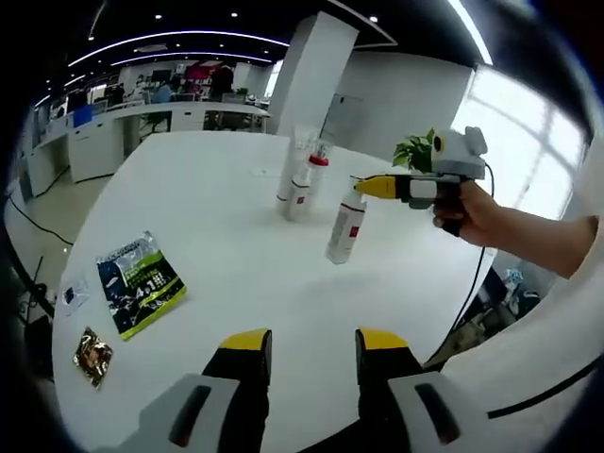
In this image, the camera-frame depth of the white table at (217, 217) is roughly 0.348 meters.
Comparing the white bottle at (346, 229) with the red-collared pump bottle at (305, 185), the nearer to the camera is the white bottle.
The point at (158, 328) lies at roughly 0.164 meters from the camera.
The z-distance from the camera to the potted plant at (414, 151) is 0.887 meters.
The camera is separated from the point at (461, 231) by 0.236 meters.
